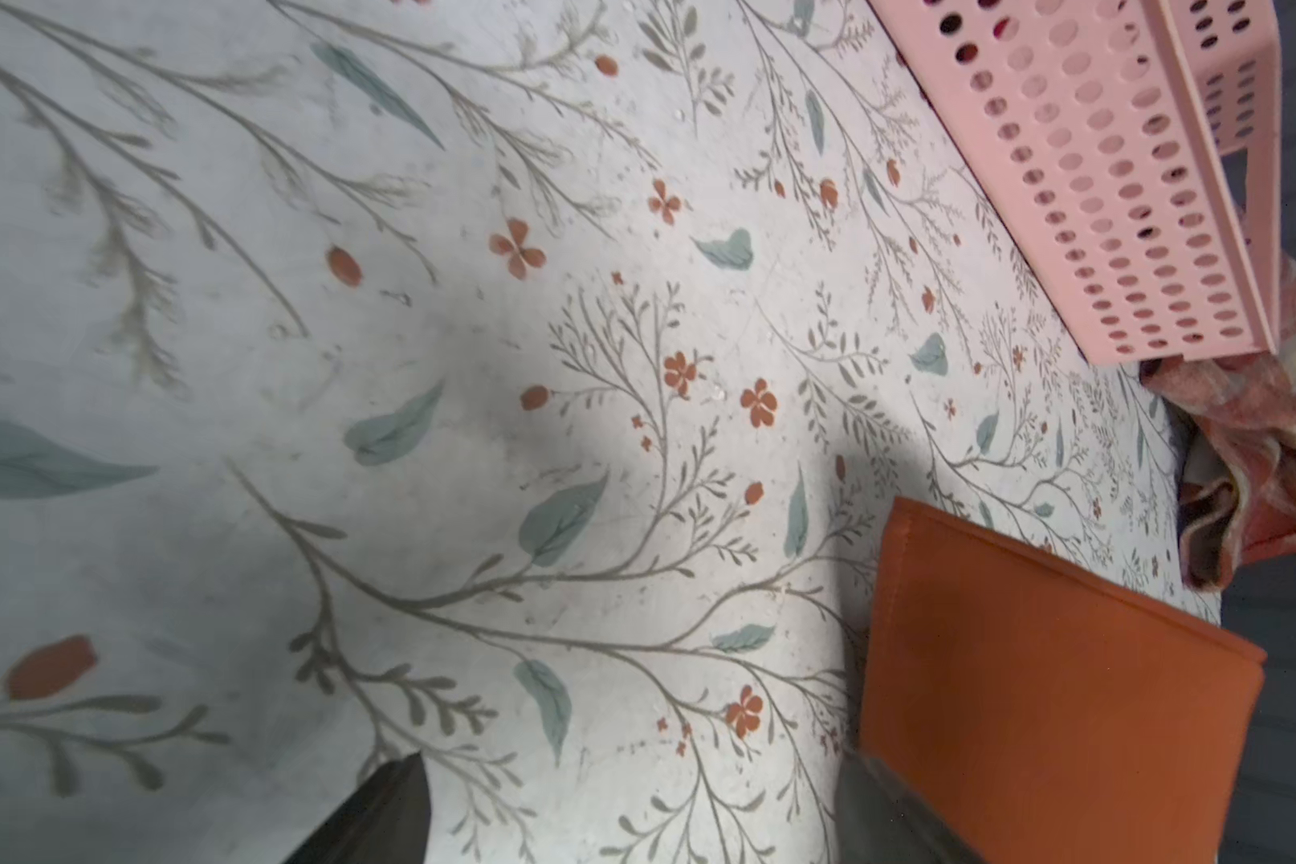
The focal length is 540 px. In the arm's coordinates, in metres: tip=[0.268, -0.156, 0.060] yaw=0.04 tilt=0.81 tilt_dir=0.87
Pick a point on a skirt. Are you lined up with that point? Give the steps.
Skirt: pixel (1046, 708)
Spot straight below the gripper: (518, 719)
Offset right in the image ~ 0.130 m
Offset up in the image ~ -0.004 m
Image right, in the arm's axes = (cos(yaw), sin(yaw)) = (cos(0.04), sin(0.04)) = (0.999, 0.040)
Image up, in the arm's axes = (-sin(yaw), cos(yaw)) = (-0.040, 0.999)
Move = offset right * image right + offset up * image up = 0.130 * (0.999, 0.040) + (-0.004) * (-0.040, 0.999) = (0.130, 0.001) m
Target = tip + move = (0.268, -0.156) + (0.130, 0.001) = (0.398, -0.155) m
Distance to move = sqrt(0.130**2 + 0.001**2) = 0.130 m
Lined up (within 0.02 m)? 0.130 >= 0.02, so no
